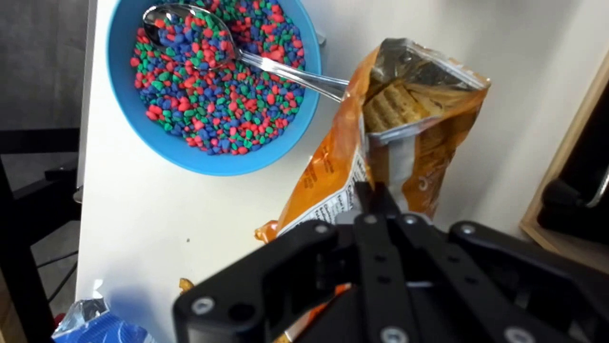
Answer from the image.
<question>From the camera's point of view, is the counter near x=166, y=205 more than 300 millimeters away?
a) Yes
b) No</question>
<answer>a)</answer>
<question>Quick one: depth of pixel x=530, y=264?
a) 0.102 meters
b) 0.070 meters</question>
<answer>a)</answer>
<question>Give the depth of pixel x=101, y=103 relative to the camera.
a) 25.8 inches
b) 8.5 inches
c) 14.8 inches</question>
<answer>c)</answer>
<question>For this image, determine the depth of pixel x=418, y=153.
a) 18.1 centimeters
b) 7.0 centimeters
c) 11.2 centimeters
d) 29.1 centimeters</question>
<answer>a)</answer>
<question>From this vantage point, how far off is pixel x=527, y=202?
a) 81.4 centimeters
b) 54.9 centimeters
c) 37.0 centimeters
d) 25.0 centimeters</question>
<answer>c)</answer>
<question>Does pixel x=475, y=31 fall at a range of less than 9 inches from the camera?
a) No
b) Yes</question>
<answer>a)</answer>
